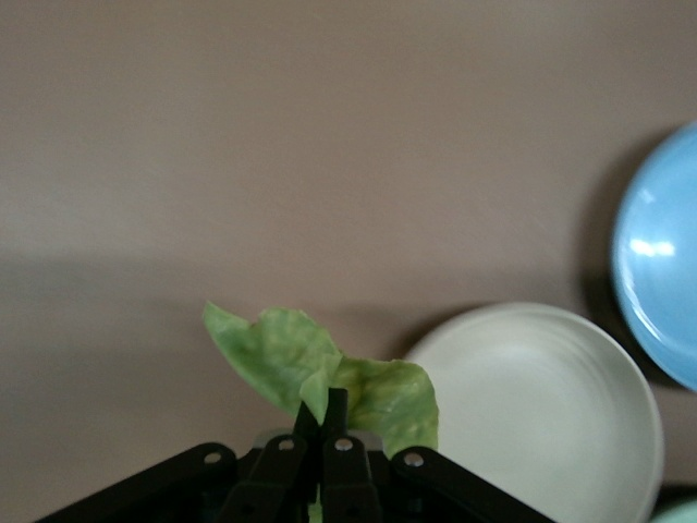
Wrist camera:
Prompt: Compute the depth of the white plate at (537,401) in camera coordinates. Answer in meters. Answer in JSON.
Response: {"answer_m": 0.296}

